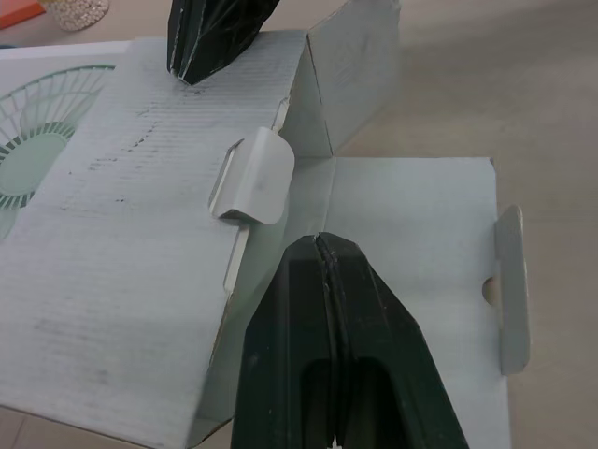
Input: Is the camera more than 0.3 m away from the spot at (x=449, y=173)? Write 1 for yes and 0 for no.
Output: 0
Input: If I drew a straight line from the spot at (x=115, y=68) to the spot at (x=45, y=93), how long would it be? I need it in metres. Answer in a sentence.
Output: The actual distance between the spot at (x=115, y=68) and the spot at (x=45, y=93) is close to 0.033 m.
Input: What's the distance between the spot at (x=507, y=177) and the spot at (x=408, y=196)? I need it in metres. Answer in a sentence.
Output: In the real scene, the spot at (x=507, y=177) and the spot at (x=408, y=196) are separated by 0.050 m, point to point.
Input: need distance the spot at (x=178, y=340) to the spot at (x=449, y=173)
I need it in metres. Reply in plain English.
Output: Straight-line distance, the spot at (x=178, y=340) to the spot at (x=449, y=173): 0.160 m.
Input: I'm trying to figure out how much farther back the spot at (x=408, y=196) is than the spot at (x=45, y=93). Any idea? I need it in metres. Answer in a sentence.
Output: The spot at (x=408, y=196) is more remote from the camera than the spot at (x=45, y=93) by 0.035 m.
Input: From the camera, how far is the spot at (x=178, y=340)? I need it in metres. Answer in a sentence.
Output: The camera sees the spot at (x=178, y=340) at a depth of 0.088 m.
